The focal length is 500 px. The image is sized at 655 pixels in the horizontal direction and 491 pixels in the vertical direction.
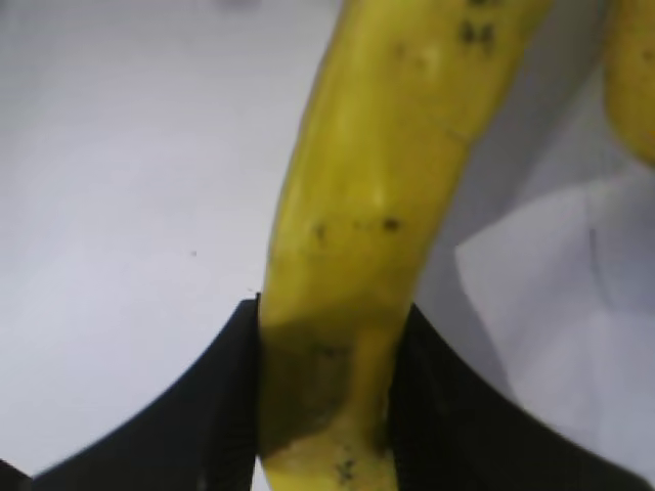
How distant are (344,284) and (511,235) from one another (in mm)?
81

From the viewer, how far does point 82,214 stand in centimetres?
17.4

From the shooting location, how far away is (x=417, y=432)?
3.29 inches

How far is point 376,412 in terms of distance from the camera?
96mm

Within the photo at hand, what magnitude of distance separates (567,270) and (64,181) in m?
0.163

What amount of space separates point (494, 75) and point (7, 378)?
0.229 metres

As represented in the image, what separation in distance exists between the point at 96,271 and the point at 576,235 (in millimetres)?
160

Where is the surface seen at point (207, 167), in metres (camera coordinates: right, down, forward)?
(-0.038, -0.019, 0.158)

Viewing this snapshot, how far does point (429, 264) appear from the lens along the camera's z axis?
15.7 centimetres

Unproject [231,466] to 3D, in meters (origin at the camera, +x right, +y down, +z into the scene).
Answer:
(-0.014, 0.035, 0.073)

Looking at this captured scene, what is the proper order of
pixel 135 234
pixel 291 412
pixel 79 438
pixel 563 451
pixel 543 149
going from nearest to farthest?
pixel 563 451 → pixel 291 412 → pixel 543 149 → pixel 135 234 → pixel 79 438

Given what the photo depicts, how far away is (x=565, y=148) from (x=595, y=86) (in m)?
0.017

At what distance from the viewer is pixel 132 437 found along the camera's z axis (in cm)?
6.7

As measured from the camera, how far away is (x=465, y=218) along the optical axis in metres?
0.149

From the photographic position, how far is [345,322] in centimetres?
8.7

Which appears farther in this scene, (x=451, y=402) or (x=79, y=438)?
(x=79, y=438)

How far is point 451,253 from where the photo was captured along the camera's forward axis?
15.3 centimetres

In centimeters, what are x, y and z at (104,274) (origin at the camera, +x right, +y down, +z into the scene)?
(-8.1, 1.7, 18.3)

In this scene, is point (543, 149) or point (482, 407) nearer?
point (482, 407)

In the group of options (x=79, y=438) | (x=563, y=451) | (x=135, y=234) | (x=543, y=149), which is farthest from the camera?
(x=79, y=438)

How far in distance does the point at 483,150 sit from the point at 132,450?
11.3 centimetres

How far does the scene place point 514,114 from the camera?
13.5 cm

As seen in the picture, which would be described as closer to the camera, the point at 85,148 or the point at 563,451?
the point at 563,451
